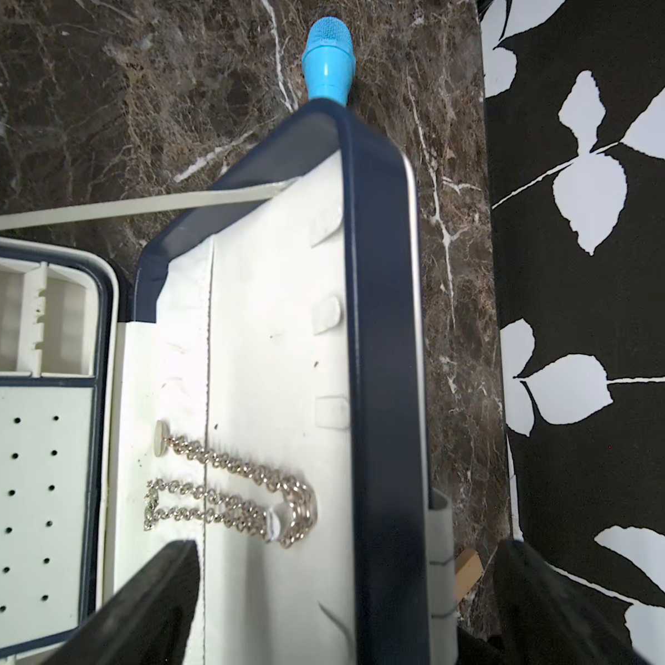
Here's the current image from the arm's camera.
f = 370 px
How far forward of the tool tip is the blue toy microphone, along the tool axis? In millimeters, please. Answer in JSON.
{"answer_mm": 333}
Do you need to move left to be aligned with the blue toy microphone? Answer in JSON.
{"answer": true}
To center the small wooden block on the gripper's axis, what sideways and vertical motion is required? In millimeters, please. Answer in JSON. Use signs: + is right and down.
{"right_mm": 131, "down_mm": 278}
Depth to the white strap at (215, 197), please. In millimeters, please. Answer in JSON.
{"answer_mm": 141}
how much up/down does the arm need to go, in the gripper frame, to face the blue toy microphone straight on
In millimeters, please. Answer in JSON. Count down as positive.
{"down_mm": -148}
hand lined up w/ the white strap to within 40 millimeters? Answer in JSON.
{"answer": false}
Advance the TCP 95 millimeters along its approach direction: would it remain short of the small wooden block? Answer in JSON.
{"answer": true}
